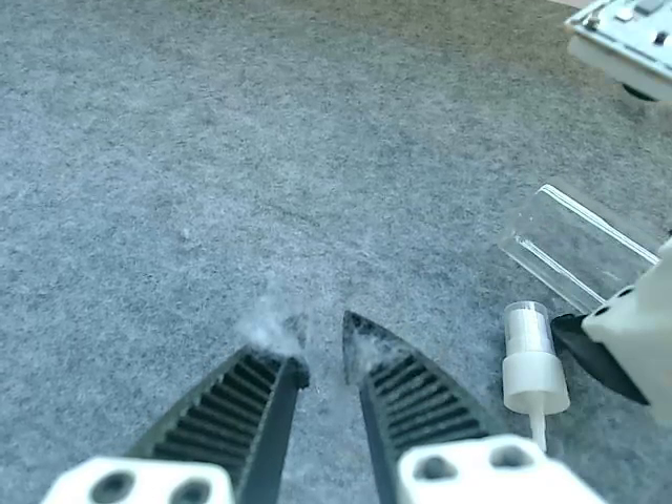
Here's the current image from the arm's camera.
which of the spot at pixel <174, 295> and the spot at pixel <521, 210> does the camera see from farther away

The spot at pixel <521, 210>

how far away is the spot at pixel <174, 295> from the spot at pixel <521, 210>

17.4 cm

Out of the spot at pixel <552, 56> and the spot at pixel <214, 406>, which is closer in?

The spot at pixel <214, 406>

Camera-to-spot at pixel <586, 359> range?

16.6 cm

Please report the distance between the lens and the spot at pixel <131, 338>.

19.8 cm

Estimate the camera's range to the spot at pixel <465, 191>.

25.0 cm

